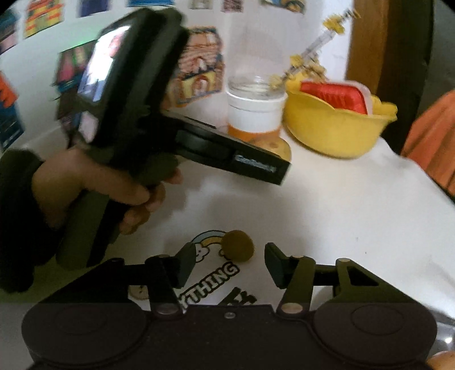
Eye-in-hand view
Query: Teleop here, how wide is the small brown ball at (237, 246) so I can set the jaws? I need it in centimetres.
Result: The small brown ball at (237, 246): about 2.6 centimetres.
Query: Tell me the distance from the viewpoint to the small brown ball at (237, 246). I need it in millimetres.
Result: Roughly 178 millimetres.
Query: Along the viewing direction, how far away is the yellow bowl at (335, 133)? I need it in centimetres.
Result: Its depth is about 26.0 centimetres.
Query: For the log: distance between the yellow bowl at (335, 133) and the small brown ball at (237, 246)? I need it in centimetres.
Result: 20.8 centimetres or so.
